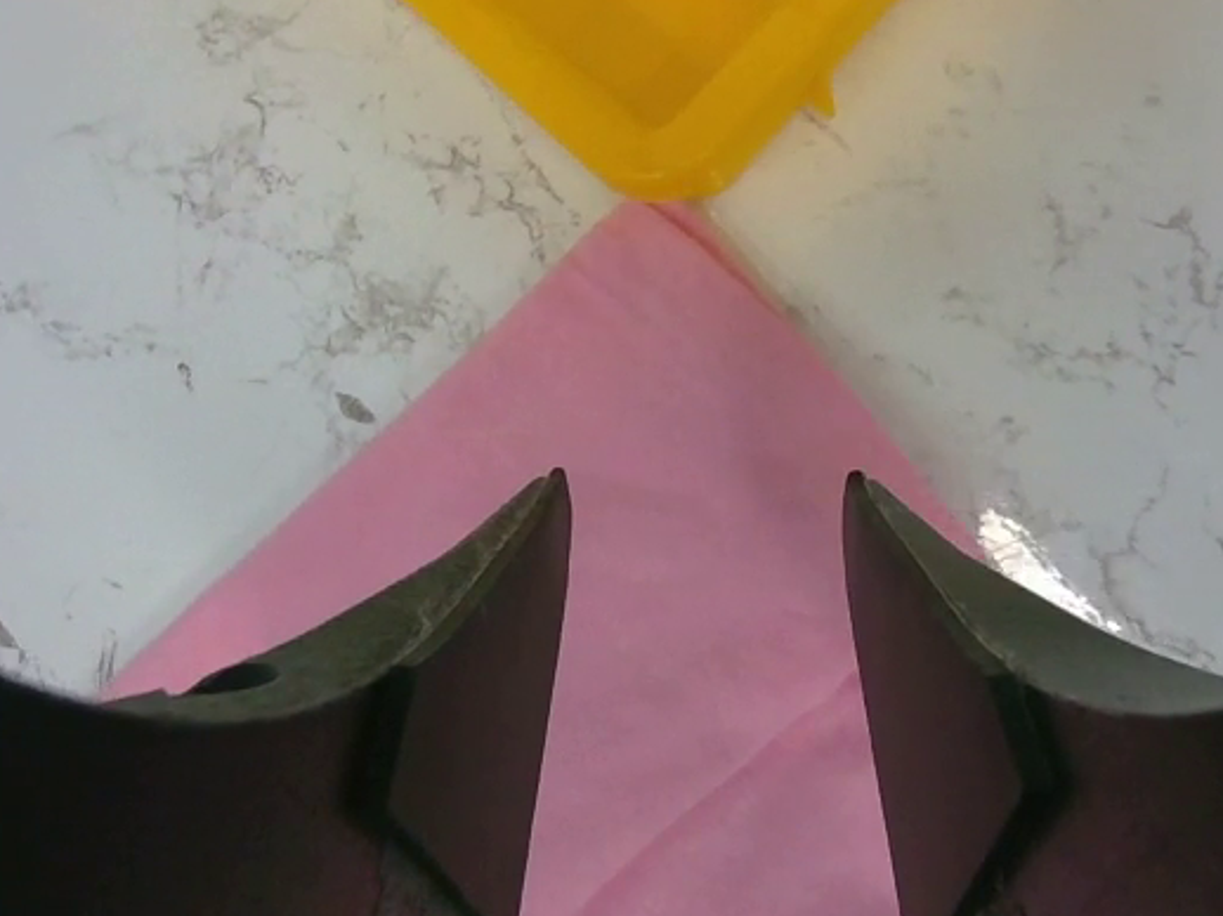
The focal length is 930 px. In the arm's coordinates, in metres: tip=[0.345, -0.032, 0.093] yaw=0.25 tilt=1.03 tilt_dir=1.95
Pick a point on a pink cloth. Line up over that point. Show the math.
Pink cloth: at (707, 806)
Spot straight below the gripper: (774, 504)
Gap right in the image: about -0.018 m
Gap up in the image: about -0.073 m
Image right, in the arm's axes = (cos(yaw), sin(yaw)) = (cos(0.25), sin(0.25)) = (0.969, 0.247)
Image up, in the arm's axes = (-sin(yaw), cos(yaw)) = (-0.247, 0.969)
Move = gap right * image right + gap up * image up = -0.018 * (0.969, 0.247) + (-0.073) * (-0.247, 0.969) = (0.001, -0.075) m
Target = tip + move = (0.345, -0.032) + (0.001, -0.075) = (0.346, -0.107) m
Distance to move = sqrt(0.001^2 + (-0.075)^2) = 0.075 m
Already lined up (within 0.02 m)? 0.075 >= 0.02, so no
